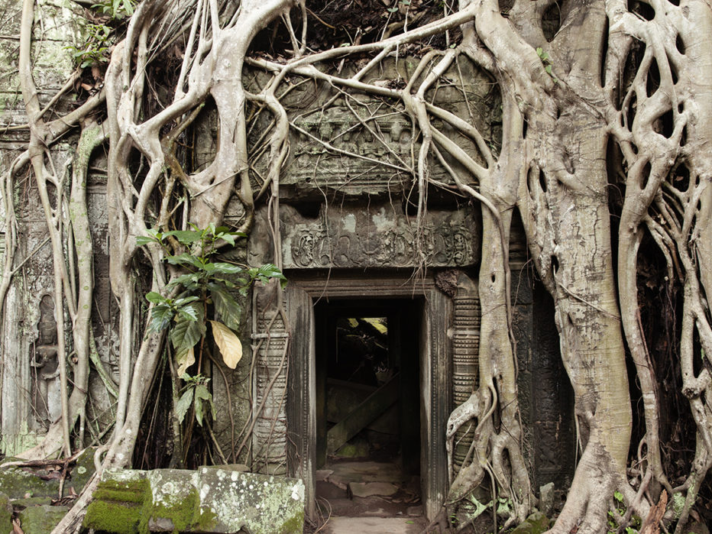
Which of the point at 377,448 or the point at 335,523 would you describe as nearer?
the point at 335,523

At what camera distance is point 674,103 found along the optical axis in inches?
114

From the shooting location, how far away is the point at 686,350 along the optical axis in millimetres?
2763

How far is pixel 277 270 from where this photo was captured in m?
3.00

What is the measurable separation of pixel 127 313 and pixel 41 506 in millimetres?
1104

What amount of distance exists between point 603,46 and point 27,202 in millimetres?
3841

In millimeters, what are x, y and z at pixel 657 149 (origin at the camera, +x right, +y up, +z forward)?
(1626, 635, 2863)

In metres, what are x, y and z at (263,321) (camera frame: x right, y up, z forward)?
(-0.59, -0.34, 3.32)

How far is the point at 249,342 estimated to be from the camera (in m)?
3.33

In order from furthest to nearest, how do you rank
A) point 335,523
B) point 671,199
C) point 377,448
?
point 377,448
point 335,523
point 671,199

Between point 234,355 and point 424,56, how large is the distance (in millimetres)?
2190

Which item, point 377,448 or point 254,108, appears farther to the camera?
point 377,448

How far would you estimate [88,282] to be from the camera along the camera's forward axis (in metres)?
3.36

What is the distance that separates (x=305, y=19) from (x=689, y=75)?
2346 millimetres

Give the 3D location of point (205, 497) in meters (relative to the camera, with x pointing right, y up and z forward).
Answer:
(-0.70, -1.07, 2.43)

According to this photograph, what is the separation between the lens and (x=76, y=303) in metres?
3.39

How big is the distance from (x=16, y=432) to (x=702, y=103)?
4578 mm

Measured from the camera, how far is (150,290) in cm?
336

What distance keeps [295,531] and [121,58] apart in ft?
10.0

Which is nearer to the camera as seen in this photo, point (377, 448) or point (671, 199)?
point (671, 199)

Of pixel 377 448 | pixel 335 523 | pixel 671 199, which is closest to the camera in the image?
pixel 671 199

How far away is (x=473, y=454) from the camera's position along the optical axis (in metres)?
3.16

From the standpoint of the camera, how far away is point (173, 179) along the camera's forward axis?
3.22 metres
